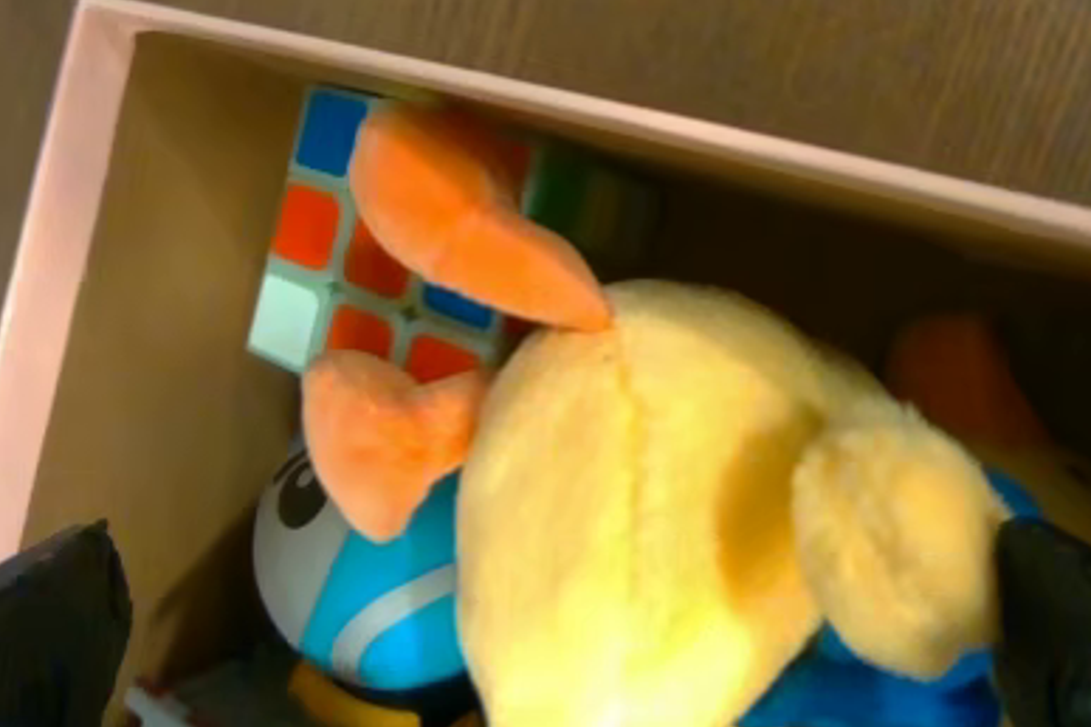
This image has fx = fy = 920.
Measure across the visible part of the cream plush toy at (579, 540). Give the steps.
True span: about 6.3 cm
Edges: (482, 697), (731, 297)
Span in the image = sqrt((731 - 482)^2 + (697 - 297)^2) = 471 px
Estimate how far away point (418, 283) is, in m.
0.171
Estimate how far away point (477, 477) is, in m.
0.129
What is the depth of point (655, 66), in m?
0.212
